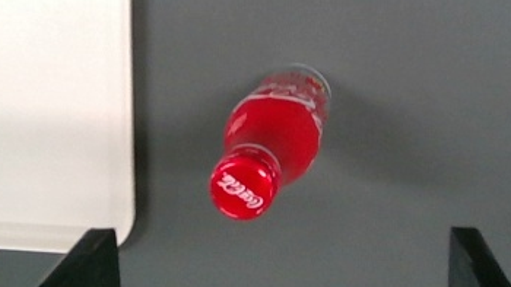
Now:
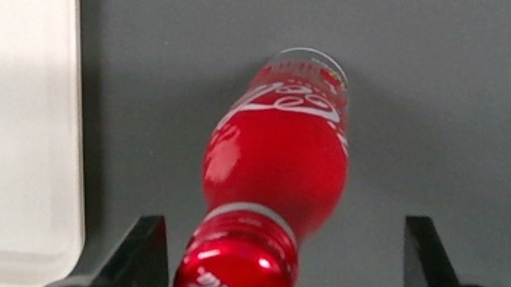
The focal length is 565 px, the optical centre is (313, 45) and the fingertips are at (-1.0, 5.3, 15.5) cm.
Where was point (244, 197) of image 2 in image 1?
[248, 141]
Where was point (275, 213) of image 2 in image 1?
[267, 149]
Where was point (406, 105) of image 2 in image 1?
[375, 104]
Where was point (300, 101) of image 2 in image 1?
[286, 93]
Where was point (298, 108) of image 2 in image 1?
[285, 97]
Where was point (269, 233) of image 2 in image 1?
[263, 156]
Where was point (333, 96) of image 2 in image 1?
[313, 94]
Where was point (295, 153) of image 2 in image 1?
[282, 122]
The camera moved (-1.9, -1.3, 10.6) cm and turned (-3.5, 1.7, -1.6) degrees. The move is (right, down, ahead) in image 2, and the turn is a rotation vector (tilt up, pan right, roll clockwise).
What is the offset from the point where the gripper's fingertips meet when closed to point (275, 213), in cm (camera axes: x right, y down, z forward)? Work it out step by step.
Match in image 1: (267, 149)
Lens distortion: small
Without the rotation = (267, 149) rotated by (3.5, -1.7, 1.6) degrees = (248, 112)
Shift in y = 112 − 213 = -101 px
Pixels from centre = 112 − 45 = 67 px
Depth = (focal length × move down − pixels from centre × move ahead) / shift = (565 × (-1.3) − 67 × 10.6) / (-101) = (-734.5 − 710.2) / (-101) = -1444.7 / (-101) = 14.3 cm
Right of the camera = (x − centre x) × depth / focal length = (275 − 313) × 14.3 / 565 = -1.0 cm
Down from the camera = (y − centre y) × depth / focal length = (213 − 45) × 14.3 / 565 = 4.3 cm
Offset = (right, down, depth) − fingertips = (-1.0, 4.3, 14.3) − (-1.0, 5.3, 15.5) = (0.0, -1.0, -1.2) cm
Would closing now pinch that exact spot? maybe
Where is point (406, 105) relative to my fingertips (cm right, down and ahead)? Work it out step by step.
Match in image 1: (375, 104)
Lens distortion: small
Without the rotation = (375, 104) rotated by (3.5, -1.7, 1.6) degrees = (357, 71)
Shift in x = 357 − 406 = -49 px
Pixels from centre = 357 − 313 = 44 px
Depth = (focal length × move right − pixels from centre × move ahead) / shift = (565 × (-1.9) − 44 × 10.6) / (-49) = (-1073.5 − 466.4) / (-49) = -1539.9 / (-49) = 31.4 cm
Right of the camera = (x − centre x) × depth / focal length = (406 − 313) × 31.4 / 565 = 5.2 cm
Down from the camera = (y − centre y) × depth / focal length = (105 − 45) × 31.4 / 565 = 3.3 cm
Offset = (right, down, depth) − fingertips = (5.2, 3.3, 31.4) − (-1.0, 5.3, 15.5) = (6.2, -2.0, 15.9) cm
Would closing now pinch that exact spot? no
